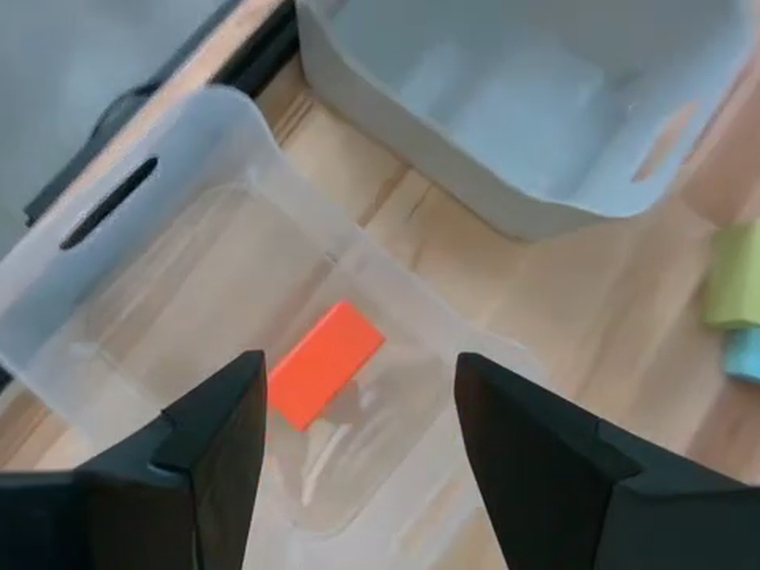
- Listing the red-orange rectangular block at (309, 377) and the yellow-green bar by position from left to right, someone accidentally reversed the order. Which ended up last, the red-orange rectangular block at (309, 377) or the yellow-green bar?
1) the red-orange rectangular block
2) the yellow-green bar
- 1) the red-orange rectangular block
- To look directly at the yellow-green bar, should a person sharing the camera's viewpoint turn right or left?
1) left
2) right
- 2) right
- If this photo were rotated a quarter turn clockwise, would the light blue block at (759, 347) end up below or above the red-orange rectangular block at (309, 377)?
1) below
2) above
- 1) below
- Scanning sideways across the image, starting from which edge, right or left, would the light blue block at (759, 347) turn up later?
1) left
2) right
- 1) left
